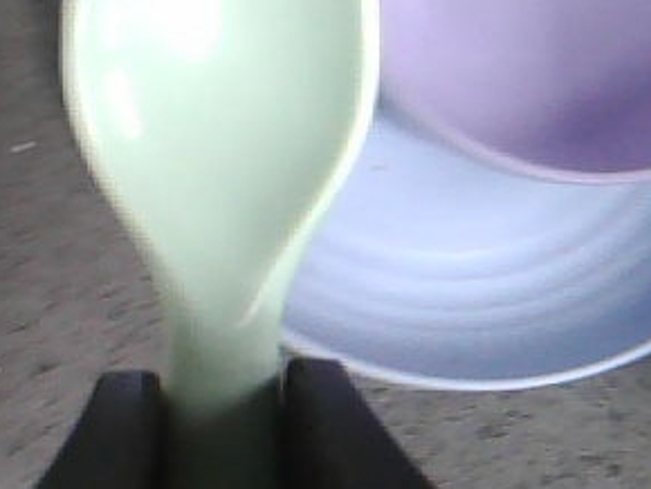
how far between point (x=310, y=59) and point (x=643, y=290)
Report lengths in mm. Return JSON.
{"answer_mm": 202}
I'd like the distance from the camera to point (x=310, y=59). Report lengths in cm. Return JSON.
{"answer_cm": 13.9}
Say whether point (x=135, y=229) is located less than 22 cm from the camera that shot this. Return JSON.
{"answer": true}
